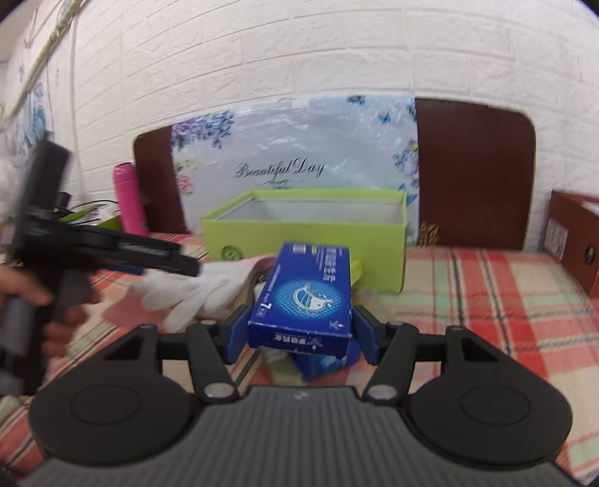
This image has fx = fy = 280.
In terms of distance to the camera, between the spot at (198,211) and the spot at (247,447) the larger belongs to the spot at (198,211).
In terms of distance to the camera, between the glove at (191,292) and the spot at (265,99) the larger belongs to the spot at (265,99).
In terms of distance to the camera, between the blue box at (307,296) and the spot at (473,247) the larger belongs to the spot at (473,247).
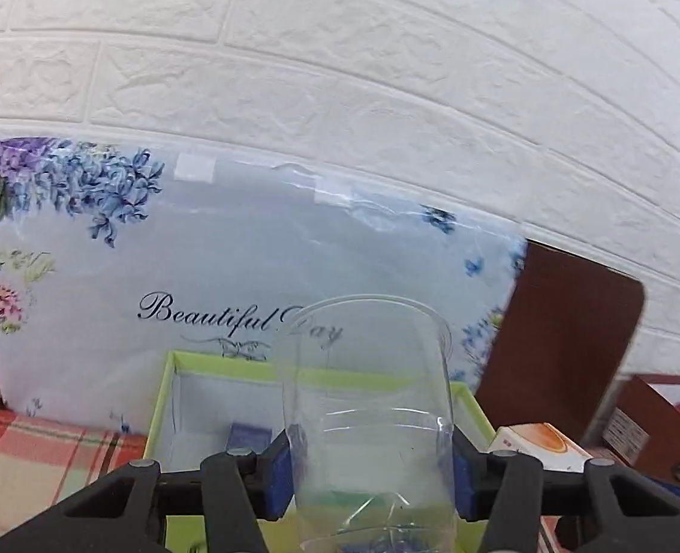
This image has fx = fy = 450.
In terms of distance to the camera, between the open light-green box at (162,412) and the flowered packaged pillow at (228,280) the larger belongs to the flowered packaged pillow.
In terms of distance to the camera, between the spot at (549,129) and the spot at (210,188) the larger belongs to the spot at (549,129).
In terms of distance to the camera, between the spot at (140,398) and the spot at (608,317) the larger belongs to the spot at (608,317).
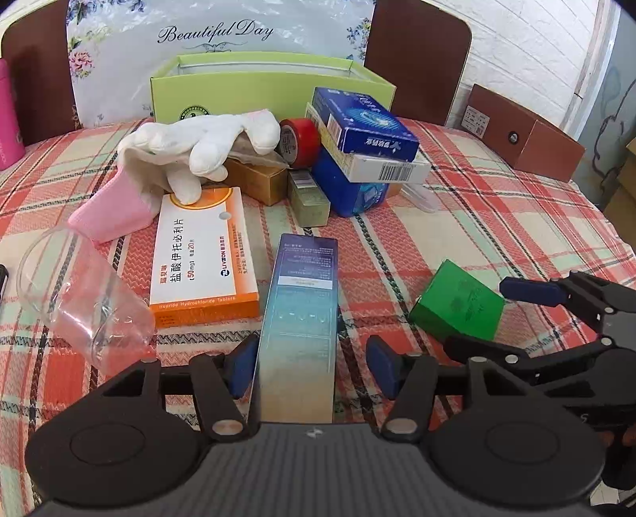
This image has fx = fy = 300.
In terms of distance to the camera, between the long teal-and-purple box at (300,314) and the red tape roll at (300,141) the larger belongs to the red tape roll.
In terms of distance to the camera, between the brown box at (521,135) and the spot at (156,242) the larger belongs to the brown box at (521,135).
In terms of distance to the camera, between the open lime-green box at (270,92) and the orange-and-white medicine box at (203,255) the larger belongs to the open lime-green box.
